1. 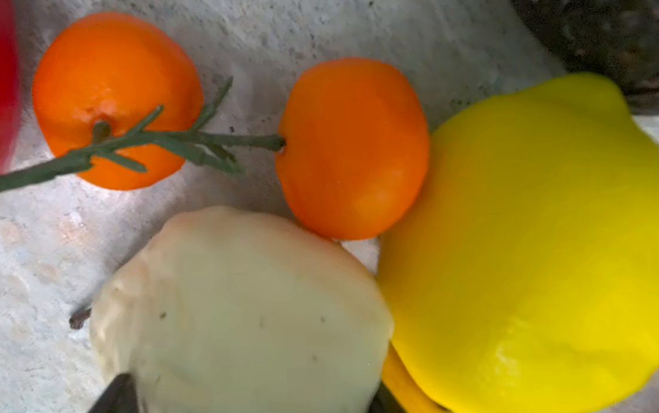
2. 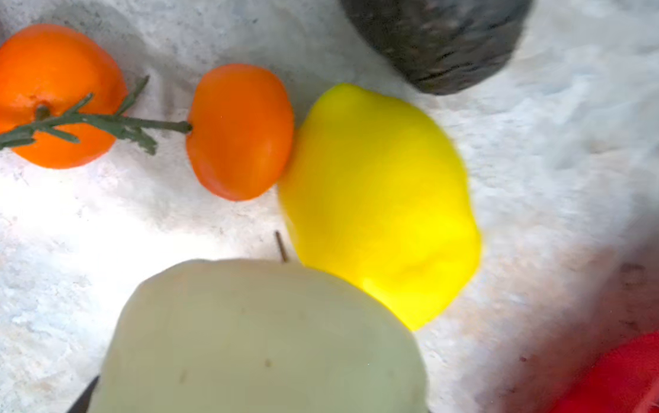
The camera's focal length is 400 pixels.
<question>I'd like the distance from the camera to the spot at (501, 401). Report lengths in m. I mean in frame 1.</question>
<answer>0.104</answer>
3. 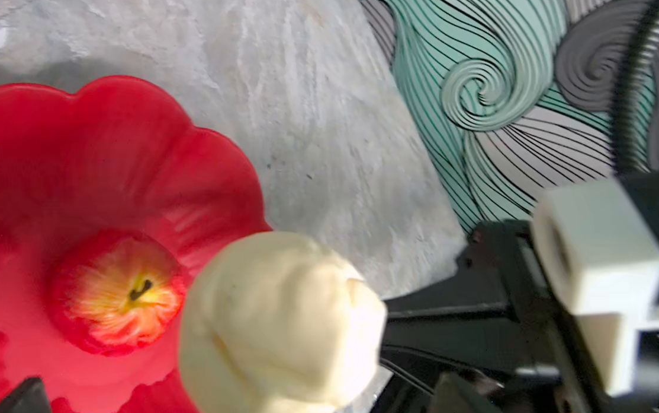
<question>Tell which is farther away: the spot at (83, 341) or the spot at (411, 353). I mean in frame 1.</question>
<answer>spot at (83, 341)</answer>
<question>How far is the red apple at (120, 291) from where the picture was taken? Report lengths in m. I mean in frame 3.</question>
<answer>0.193</answer>
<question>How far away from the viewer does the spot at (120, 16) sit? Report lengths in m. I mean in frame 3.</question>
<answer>0.302</answer>
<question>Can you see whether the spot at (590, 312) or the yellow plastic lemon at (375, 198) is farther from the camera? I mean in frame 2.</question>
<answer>spot at (590, 312)</answer>
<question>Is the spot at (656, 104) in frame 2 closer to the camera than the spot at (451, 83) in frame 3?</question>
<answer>yes</answer>
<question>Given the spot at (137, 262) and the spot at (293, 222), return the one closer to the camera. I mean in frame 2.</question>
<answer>spot at (293, 222)</answer>
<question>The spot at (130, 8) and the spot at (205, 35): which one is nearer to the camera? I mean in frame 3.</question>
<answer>spot at (130, 8)</answer>
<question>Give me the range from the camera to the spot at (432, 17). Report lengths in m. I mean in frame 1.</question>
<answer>0.121</answer>
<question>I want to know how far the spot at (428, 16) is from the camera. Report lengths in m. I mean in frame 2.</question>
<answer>0.117</answer>
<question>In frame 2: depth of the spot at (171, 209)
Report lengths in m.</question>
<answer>0.154</answer>
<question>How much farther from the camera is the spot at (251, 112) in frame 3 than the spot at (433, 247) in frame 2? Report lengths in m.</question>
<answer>0.269</answer>
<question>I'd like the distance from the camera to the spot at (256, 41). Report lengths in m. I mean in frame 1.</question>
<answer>0.111</answer>
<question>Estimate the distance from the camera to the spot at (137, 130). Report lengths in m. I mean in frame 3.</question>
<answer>0.257</answer>
